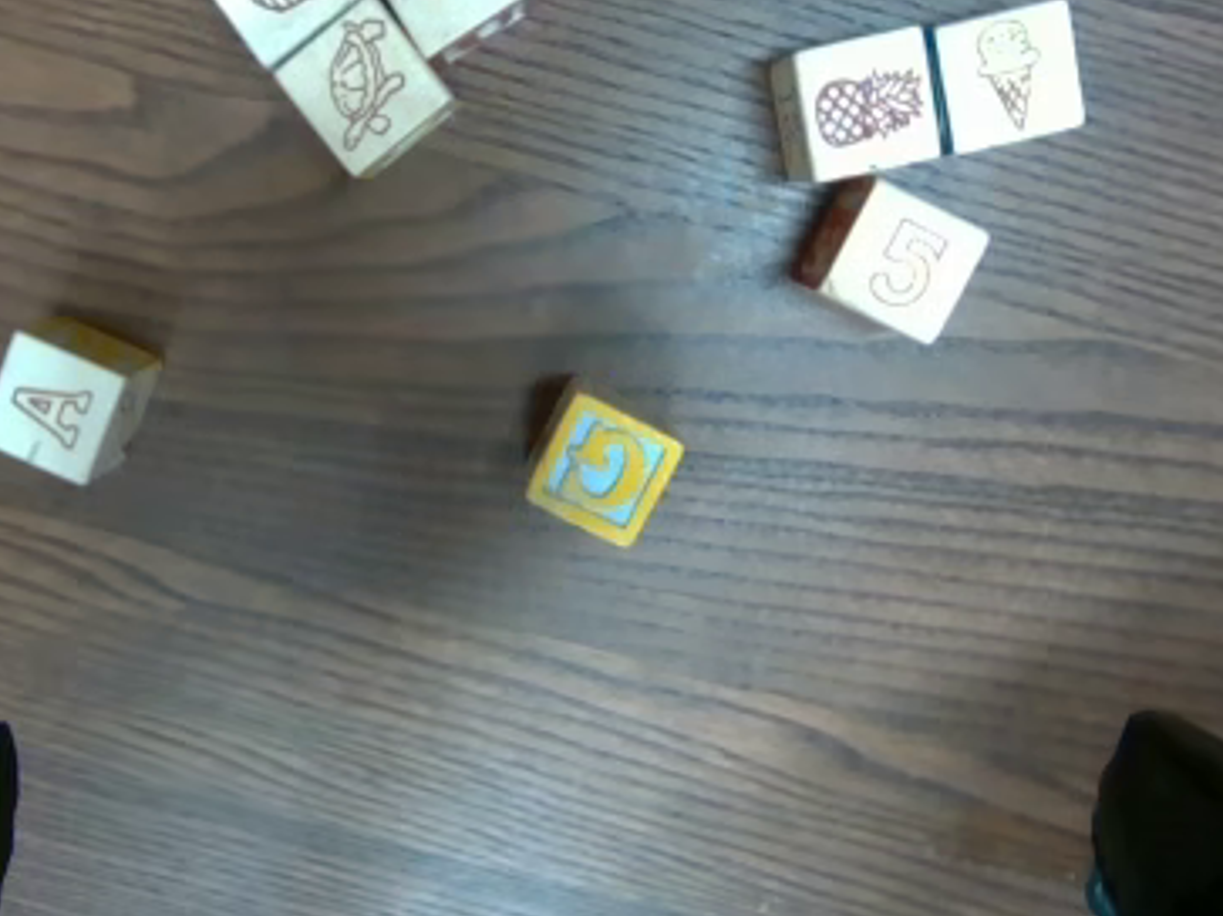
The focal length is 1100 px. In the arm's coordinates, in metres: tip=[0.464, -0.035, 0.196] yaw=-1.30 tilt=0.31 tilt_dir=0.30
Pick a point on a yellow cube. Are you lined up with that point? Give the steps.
Yellow cube: at (611, 456)
Spot straight below the gripper: (516, 402)
Offset right in the picture ≈ 0.024 m
Offset up in the picture ≈ -0.009 m
Picture right, in the arm's axes = (cos(yaw), sin(yaw)) = (cos(-1.30), sin(-1.30)) = (0.267, -0.964)
Picture up, in the arm's axes = (-sin(yaw), cos(yaw)) = (0.964, 0.267)
Move = offset right × picture right + offset up × picture up = 0.024 × (0.267, -0.964) + (-0.009) × (0.964, 0.267) = (-0.002, -0.026) m
New position = tip + move = (0.464, -0.035) + (-0.002, -0.026) = (0.462, -0.061) m
Distance to move = √((-0.002)² + (-0.026)²) = 0.026 m
Lined up (within 0.02 m)? 0.026 ≥ 0.02, so no
